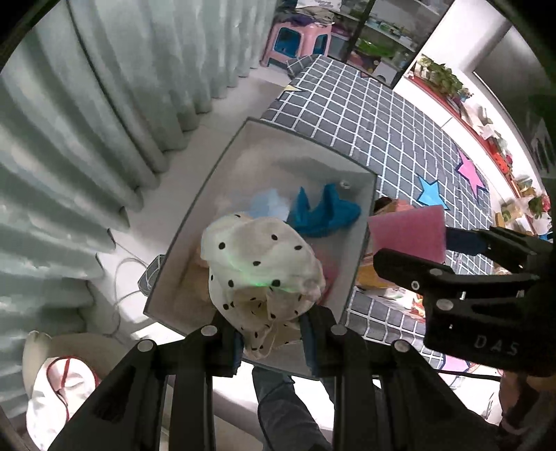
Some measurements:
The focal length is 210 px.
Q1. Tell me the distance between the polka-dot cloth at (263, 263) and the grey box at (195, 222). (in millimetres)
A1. ~190 mm

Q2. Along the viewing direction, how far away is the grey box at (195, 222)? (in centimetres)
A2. ~25.0 cm

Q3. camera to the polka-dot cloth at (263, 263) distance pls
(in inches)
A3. ~3.4 in

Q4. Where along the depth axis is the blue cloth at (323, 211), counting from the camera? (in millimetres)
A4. ~320 mm

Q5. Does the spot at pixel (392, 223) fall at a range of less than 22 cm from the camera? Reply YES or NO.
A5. YES

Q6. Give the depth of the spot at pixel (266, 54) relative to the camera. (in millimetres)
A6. ~1116 mm

